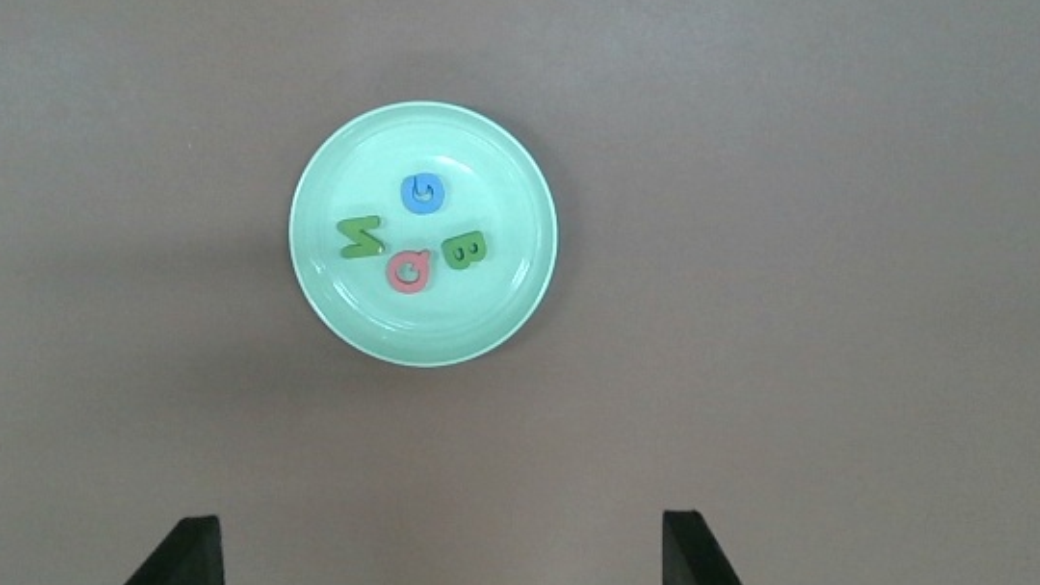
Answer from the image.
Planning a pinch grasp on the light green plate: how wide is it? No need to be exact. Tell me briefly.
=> Maybe 8 inches.
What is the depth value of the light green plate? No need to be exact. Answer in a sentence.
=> It's about 23 inches away.
